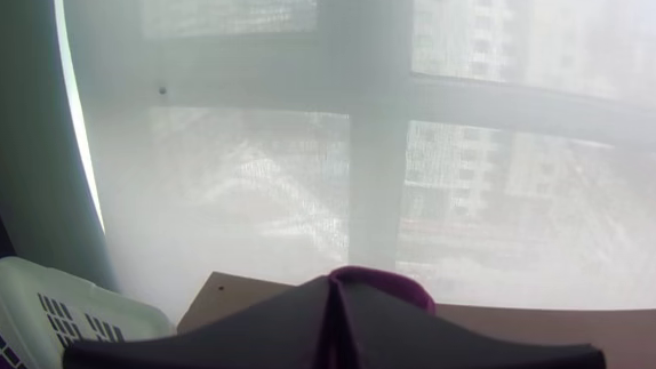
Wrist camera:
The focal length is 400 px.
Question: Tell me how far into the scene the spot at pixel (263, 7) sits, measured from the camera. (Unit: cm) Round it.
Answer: 49 centimetres

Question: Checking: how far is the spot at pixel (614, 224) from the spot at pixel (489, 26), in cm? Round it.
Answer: 39 centimetres

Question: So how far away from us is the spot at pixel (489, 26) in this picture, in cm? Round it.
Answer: 45 centimetres

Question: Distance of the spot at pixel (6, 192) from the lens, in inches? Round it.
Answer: 34 inches

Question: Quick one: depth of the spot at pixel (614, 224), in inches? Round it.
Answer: 21 inches

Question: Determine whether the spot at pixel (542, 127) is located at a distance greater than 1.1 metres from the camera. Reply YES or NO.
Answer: NO

